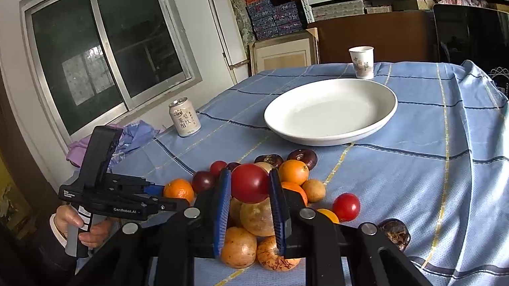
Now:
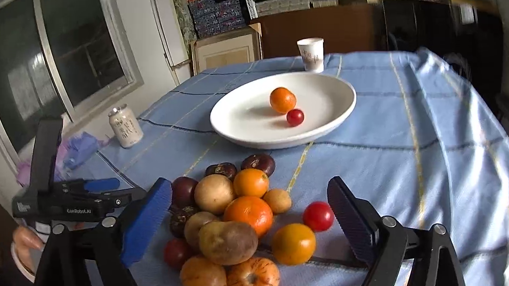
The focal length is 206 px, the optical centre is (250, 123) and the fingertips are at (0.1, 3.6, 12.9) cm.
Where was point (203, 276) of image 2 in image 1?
[237, 242]
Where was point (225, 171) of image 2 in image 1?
[273, 161]
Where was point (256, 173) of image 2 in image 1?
[298, 164]
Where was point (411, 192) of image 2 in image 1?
[434, 198]
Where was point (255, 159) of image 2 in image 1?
[300, 153]
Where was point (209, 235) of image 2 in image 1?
[249, 206]
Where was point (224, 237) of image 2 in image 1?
[261, 209]
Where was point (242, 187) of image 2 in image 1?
[284, 174]
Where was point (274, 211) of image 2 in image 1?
[309, 198]
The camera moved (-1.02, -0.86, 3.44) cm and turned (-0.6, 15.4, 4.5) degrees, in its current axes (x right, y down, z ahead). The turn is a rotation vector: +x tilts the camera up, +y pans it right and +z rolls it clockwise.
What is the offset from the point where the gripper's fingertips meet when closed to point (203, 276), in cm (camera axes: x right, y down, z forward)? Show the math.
In image 1: (237, 242)
Lens distortion: too large to triangulate
Depth by eye ≈ 11.9 cm
Right of the camera ≈ -3.5 cm
Down from the camera ≈ 11.5 cm
From the fingertips = (right, down, depth) − fingertips = (-3.5, 11.5, 11.9) − (0.1, 3.6, 12.9) = (-3.6, 7.9, -1.0) cm
Would the fingertips close on that exact spot? no
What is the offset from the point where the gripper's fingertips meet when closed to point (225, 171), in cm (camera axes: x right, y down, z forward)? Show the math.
In image 1: (273, 161)
Lens distortion: small
Corrected for the turn = (273, 161) rotated by (0.6, -15.4, -4.5) degrees = (220, 159)
Disparity in y = 159 − 171 = -12 px
Pixels from centre = 159 − 123 = 36 px
Depth = (focal length × move down − pixels from centre × move ahead) / disparity = (206 × (-0.86) − 36 × 3.44) / (-12) = (-177.16 − 123.84) / (-12) = -301 / (-12) = 25.1 cm
Right of the camera ≈ -3.1 cm
Down from the camera ≈ 6.1 cm
From the fingertips = (right, down, depth) − fingertips = (-3.1, 6.1, 25.1) − (0.1, 3.6, 12.9) = (-3.2, 2.5, 12.2) cm
Would the fingertips close on that exact spot? no
